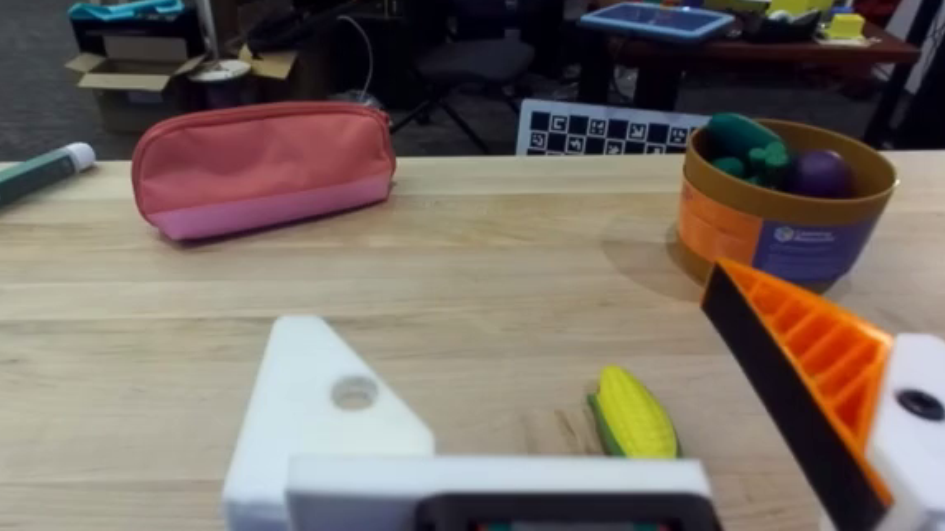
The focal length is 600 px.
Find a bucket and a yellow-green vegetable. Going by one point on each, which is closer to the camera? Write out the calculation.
Bucket: at (780, 208), depth ~ 39.9 cm
Yellow-green vegetable: at (632, 413), depth ~ 33.4 cm
Comparison: 33.4 < 39.9
Answer: yellow-green vegetable
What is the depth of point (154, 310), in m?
0.46
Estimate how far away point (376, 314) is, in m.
0.45
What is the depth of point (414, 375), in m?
0.40
